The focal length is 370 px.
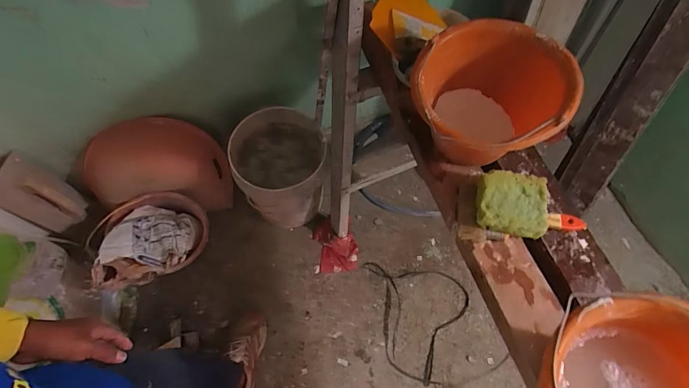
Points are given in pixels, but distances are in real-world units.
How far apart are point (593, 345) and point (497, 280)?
159 mm

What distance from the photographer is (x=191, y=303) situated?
4.250 feet

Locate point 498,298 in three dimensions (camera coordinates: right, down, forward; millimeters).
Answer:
(258, 175, 619)

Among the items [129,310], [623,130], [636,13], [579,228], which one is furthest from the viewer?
[129,310]

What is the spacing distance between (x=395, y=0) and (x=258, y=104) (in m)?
0.732

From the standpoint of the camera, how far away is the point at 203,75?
4.015 feet

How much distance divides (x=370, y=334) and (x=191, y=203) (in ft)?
2.467

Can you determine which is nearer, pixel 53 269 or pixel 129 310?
pixel 53 269

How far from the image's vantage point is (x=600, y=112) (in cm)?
113.8

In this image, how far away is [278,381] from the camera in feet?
3.908

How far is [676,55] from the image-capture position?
36.73 inches

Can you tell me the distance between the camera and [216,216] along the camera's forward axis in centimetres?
140.1

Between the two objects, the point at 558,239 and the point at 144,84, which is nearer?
the point at 558,239

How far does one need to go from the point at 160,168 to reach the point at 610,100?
140.3 cm

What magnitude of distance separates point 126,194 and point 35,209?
257 mm

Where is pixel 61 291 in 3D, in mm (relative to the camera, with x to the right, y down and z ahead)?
(-794, 275, 1040)

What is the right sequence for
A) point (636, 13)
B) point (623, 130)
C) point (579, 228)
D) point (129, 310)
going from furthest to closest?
point (129, 310) > point (623, 130) > point (636, 13) > point (579, 228)

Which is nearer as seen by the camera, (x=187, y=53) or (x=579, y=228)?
(x=579, y=228)

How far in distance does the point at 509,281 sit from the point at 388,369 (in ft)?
2.404

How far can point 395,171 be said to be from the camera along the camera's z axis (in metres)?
1.174

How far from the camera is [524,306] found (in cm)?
61.2

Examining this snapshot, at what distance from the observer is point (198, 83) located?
4.052ft

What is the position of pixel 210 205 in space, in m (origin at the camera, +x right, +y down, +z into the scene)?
(-0.499, 0.044, 1.373)
